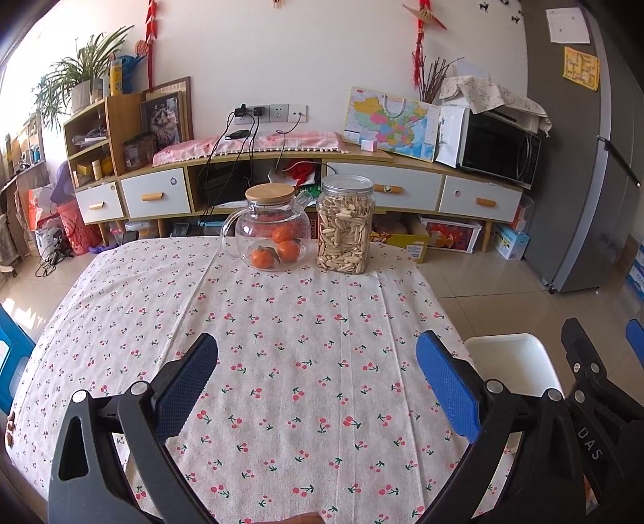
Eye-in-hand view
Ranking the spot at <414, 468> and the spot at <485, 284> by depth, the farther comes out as the spot at <485, 284>.
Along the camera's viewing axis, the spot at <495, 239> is 1.15 m out.
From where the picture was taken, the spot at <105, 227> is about 1.01 m away.
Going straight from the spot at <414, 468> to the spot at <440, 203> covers 0.99 m.
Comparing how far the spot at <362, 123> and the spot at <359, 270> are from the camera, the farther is the spot at <362, 123>.
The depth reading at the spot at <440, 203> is 0.93 m.
